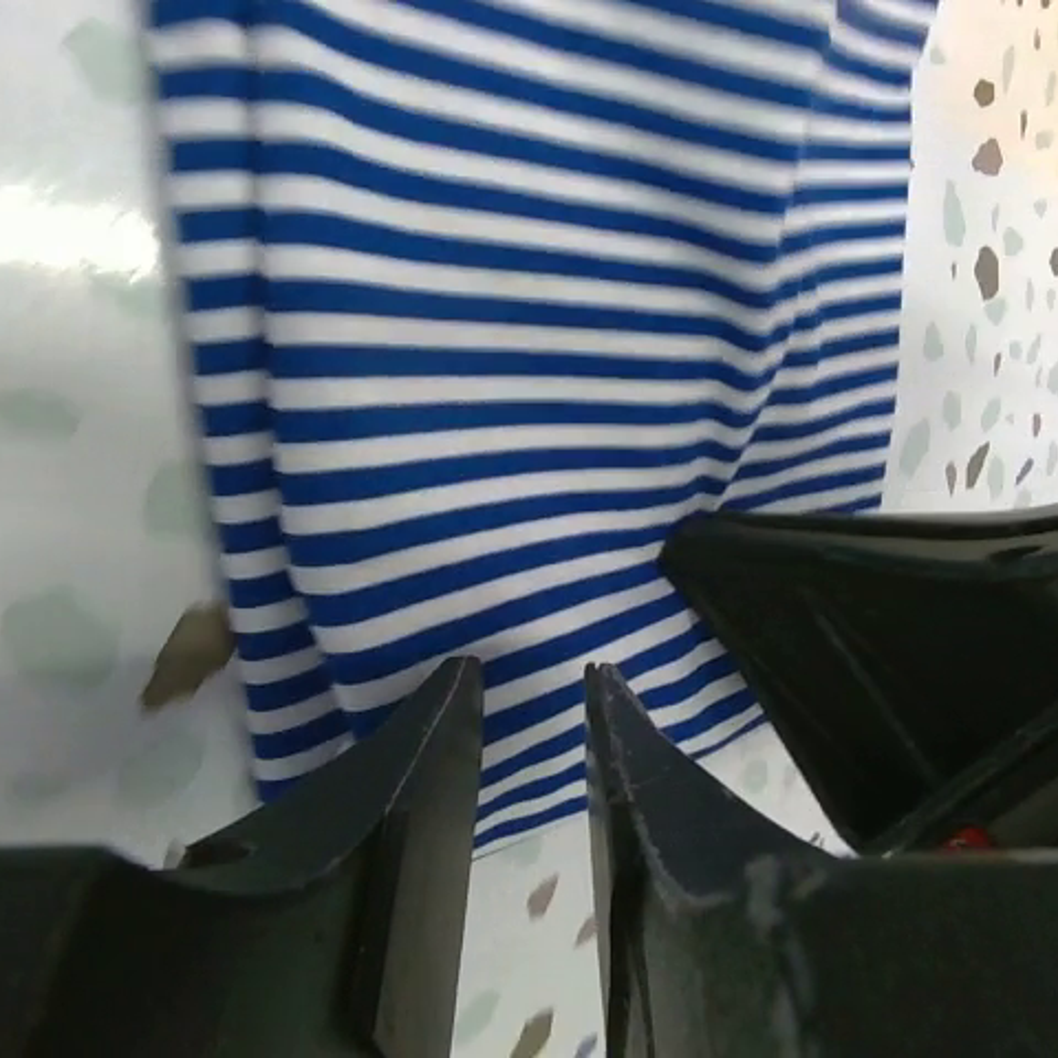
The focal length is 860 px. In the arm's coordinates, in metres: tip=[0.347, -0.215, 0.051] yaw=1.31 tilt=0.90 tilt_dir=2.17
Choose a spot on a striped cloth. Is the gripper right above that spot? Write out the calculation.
Striped cloth: pixel (543, 270)
Where the gripper would land: (449, 639)
Error right in the picture: about 0.020 m
Error up in the picture: about 0.071 m
Picture right, in the arm's axes = (cos(yaw), sin(yaw)) = (cos(1.31), sin(1.31)) = (0.258, 0.966)
Picture up, in the arm's axes = (-sin(yaw), cos(yaw)) = (-0.966, 0.258)
Move = error right * picture right + error up * picture up = 0.020 * (0.258, 0.966) + 0.071 * (-0.966, 0.258) = (-0.063, 0.038) m
New position = tip + move = (0.347, -0.215) + (-0.063, 0.038) = (0.284, -0.177) m
Length of the move = sqrt((-0.063)^2 + 0.038^2) = 0.074 m
Lined up (within 0.02 m)? 0.074 >= 0.02, so no
